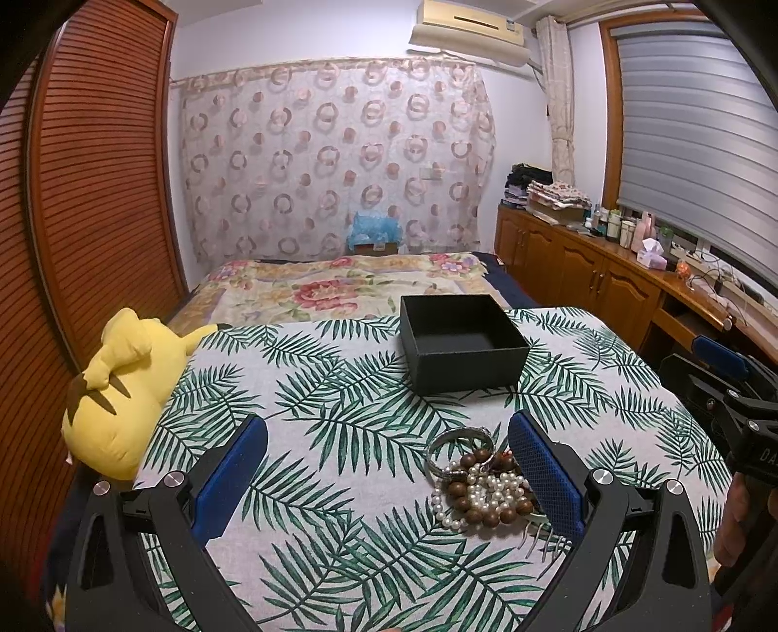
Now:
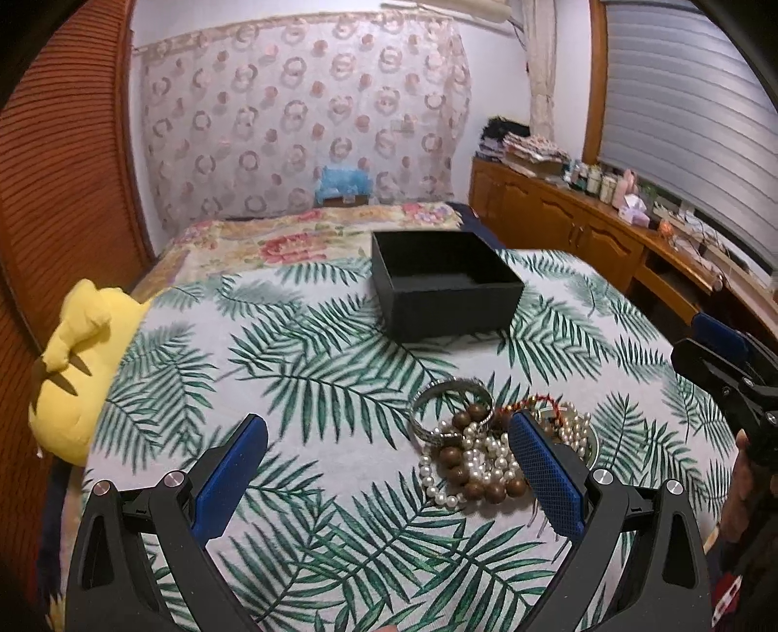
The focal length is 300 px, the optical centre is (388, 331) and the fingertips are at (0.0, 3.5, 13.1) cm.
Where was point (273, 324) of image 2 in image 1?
[314, 375]
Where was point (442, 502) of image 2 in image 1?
[448, 525]
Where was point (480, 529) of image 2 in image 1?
[477, 548]
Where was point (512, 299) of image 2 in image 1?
[520, 359]
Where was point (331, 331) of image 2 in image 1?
[364, 384]
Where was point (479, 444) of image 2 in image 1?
[481, 480]
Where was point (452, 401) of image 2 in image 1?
[462, 446]
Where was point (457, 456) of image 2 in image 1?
[462, 489]
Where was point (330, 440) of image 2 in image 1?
[361, 473]
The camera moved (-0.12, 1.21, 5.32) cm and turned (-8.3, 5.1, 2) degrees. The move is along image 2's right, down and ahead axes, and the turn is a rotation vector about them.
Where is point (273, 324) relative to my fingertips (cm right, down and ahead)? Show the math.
Match in image 1: (314, 375)
Lens distortion: too large to triangulate
Estimated depth ≈ 28.7 cm
Right of the camera ≈ -11.7 cm
Down from the camera ≈ -0.6 cm
Offset = (right, down, depth) − fingertips = (-11.7, -0.6, 28.7) − (0.0, 3.5, 13.1) = (-11.7, -4.1, 15.6) cm
If I closed now, would that point be between the fingertips? no
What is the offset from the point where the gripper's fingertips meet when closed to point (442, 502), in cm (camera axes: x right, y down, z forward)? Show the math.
Match in image 1: (448, 525)
Lens distortion: too large to triangulate
Estimated depth ≈ 16.3 cm
Right of the camera ≈ 3.4 cm
Down from the camera ≈ 10.7 cm
Offset = (right, down, depth) − fingertips = (3.4, 10.7, 16.3) − (0.0, 3.5, 13.1) = (3.4, 7.2, 3.2) cm
If I closed now, would that point be between the fingertips? no
